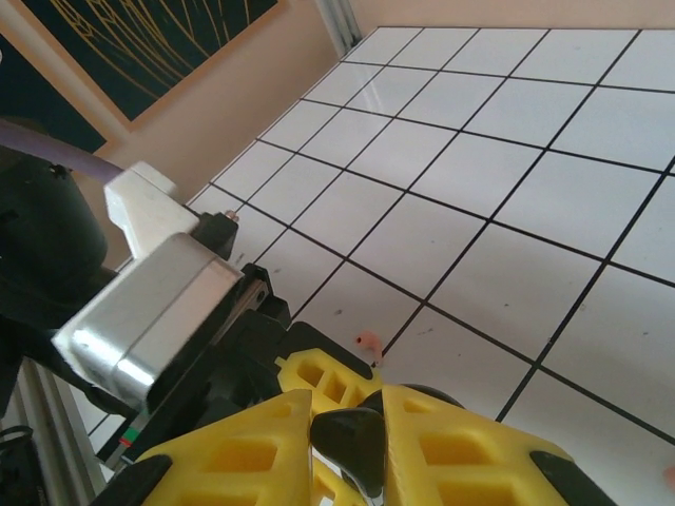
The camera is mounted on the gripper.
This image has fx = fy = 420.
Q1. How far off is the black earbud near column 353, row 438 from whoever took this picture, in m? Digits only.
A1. 0.087

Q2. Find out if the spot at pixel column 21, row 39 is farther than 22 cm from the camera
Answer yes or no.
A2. Yes

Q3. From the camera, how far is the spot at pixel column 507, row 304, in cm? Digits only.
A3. 32.5

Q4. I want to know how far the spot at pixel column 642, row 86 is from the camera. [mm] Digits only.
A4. 403

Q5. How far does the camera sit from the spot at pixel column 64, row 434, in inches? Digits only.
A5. 16.7

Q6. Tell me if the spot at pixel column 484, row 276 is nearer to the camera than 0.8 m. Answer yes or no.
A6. Yes

